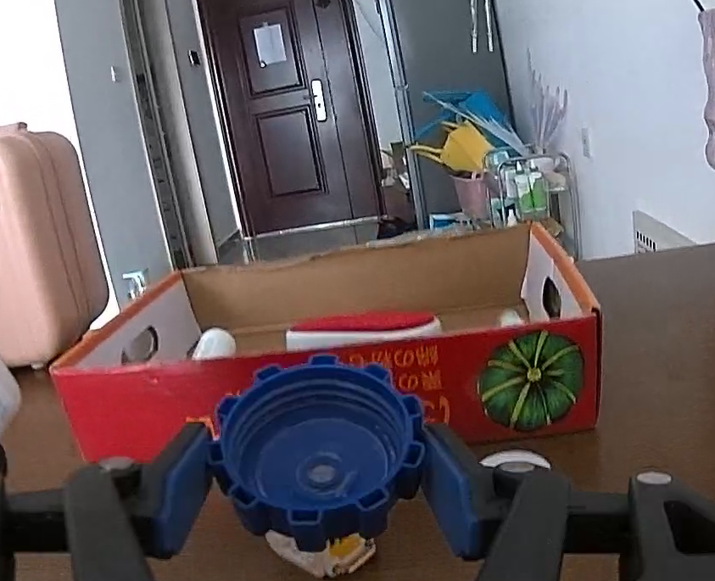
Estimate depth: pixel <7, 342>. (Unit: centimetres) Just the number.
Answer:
55.4
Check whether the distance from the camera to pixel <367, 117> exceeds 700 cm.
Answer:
No
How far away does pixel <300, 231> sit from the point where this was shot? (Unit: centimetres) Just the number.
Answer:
480.4
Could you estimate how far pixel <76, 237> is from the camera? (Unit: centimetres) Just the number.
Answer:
60.4
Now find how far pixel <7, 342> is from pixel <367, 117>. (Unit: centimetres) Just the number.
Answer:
434.7
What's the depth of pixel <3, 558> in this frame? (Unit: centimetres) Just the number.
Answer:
7.0
